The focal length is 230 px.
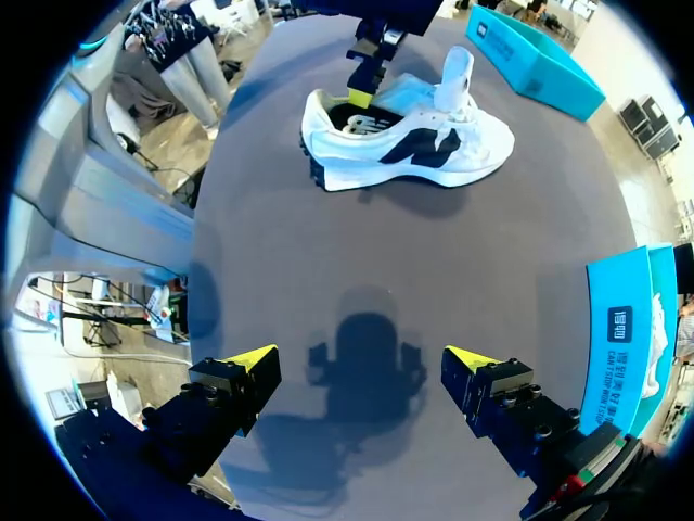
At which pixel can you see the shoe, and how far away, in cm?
[412,144], 21.3 cm

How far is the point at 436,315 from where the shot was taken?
0.821 ft

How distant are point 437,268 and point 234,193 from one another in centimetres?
30.2

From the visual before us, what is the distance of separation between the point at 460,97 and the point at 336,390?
337 millimetres

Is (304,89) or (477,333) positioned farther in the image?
(304,89)

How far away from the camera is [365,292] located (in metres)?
0.258

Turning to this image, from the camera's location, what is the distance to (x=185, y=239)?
0.556 metres

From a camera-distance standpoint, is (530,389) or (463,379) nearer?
(530,389)

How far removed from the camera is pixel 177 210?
1.674 ft

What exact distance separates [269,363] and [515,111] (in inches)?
21.74

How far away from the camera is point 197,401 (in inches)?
1.96

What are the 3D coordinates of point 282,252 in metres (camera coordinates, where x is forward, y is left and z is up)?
(0.271, 0.099, 0.018)

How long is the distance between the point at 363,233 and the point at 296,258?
87 mm

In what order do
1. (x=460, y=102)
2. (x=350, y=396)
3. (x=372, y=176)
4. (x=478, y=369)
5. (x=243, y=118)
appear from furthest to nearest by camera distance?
(x=243, y=118) > (x=372, y=176) > (x=350, y=396) > (x=460, y=102) > (x=478, y=369)

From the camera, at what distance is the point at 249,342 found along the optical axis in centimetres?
25.2

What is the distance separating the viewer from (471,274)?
0.841 ft

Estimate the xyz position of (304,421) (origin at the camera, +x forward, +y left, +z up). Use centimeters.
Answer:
(23.3, 7.3, -19.5)

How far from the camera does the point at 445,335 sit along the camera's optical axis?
24.5 cm
